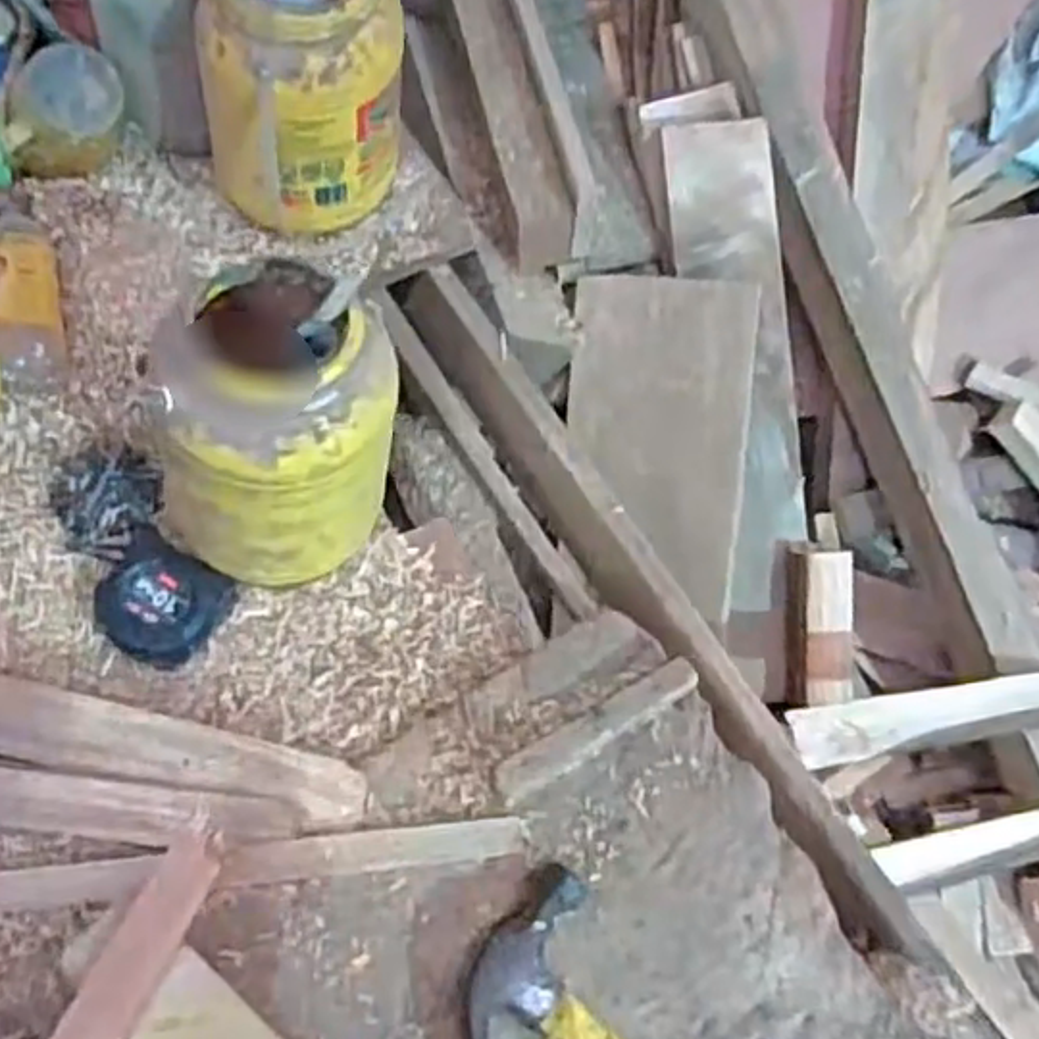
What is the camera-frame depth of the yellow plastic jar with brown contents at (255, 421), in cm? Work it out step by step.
Edges: (272, 256), (272, 587)
Physical size across the line of sight ≈ 22.2 cm
Size in the image = 587 − 256 = 331 px
Focal length ≈ 1070 px
Distance = focal length × physical size / size in the image = 1070 × 22.2 / 331 = 71.8 cm
